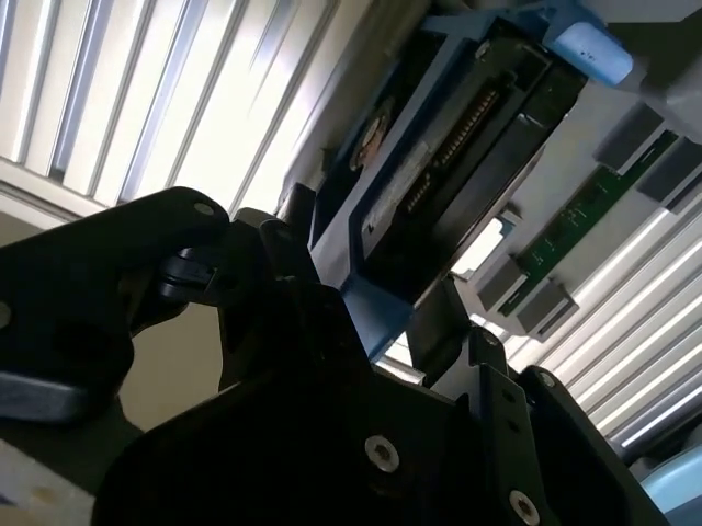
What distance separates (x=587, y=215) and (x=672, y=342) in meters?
0.170

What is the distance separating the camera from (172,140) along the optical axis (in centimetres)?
25.1

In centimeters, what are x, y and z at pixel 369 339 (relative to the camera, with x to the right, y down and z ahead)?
(0.6, 2.2, 12.1)

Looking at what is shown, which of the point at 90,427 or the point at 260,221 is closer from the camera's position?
the point at 90,427

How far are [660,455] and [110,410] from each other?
457 mm

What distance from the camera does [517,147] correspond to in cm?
9.7

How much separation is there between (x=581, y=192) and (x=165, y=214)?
239mm

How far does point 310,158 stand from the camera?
248 millimetres

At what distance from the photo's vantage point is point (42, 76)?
23.3 cm

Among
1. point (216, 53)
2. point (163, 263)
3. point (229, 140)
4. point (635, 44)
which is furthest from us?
point (229, 140)

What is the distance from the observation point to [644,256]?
0.290m

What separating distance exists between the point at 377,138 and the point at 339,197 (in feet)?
0.095

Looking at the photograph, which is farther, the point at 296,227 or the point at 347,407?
the point at 296,227

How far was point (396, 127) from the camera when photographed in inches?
5.51

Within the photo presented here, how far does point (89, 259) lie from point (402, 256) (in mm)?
69

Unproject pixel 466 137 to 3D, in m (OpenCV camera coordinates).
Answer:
(0.026, -0.028, 0.097)

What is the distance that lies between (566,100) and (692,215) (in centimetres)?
25.0

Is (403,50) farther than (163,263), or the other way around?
(403,50)

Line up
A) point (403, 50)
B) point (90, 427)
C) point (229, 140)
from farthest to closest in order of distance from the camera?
point (229, 140) → point (403, 50) → point (90, 427)

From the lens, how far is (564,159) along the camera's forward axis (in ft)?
0.809

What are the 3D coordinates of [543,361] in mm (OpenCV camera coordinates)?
(152, 78, 337)

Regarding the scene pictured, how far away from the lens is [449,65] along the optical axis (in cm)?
12.0

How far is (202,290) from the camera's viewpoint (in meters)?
0.098
